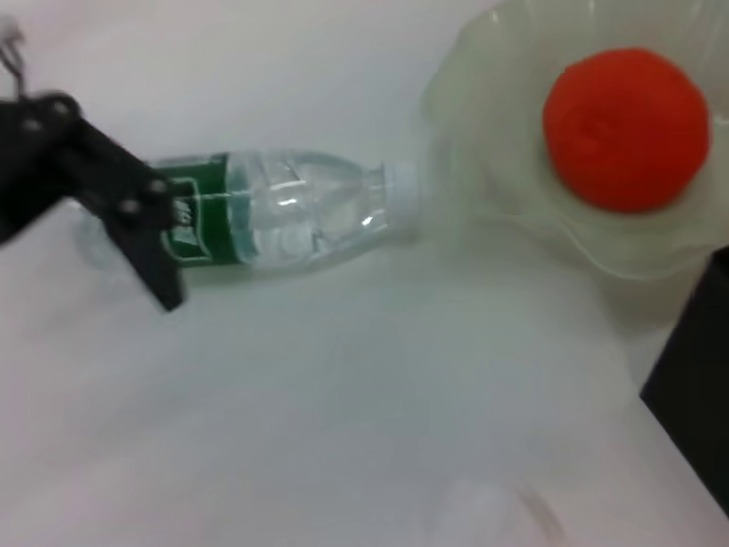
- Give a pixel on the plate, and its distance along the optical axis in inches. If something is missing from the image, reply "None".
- x=478, y=67, 16.2 inches
